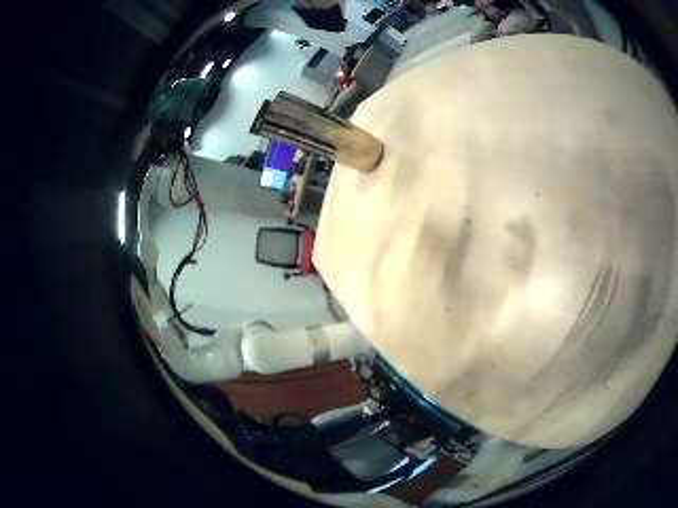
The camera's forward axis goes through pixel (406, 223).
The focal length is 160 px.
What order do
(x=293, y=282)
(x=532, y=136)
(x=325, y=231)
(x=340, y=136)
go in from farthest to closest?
(x=293, y=282)
(x=325, y=231)
(x=340, y=136)
(x=532, y=136)

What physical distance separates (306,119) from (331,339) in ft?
1.632

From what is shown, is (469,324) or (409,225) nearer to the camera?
(469,324)

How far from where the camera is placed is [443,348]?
191mm

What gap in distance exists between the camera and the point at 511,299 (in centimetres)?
15.2

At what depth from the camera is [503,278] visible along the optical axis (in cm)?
16.4

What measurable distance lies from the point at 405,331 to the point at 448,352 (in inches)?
3.30

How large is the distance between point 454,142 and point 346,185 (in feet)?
1.248

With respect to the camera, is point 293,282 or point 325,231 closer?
point 325,231

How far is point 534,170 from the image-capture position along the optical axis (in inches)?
6.11

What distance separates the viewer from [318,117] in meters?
0.260

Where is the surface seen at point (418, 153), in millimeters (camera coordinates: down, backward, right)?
(-139, -298, 22)

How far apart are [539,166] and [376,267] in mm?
328

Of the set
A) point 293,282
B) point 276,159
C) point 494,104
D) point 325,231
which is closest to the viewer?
point 494,104

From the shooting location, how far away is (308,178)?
113.2 cm

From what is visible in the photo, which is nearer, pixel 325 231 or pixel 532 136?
pixel 532 136

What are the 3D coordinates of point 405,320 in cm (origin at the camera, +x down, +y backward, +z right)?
(16.7, -24.7, -0.3)

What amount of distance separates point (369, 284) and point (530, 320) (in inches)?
11.71

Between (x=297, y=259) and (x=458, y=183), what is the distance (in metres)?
2.144

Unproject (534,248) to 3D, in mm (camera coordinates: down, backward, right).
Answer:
(28, -146, 142)

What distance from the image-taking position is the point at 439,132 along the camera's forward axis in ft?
0.886

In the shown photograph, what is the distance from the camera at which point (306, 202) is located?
2.364 metres

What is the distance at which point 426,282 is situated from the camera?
9.25 inches
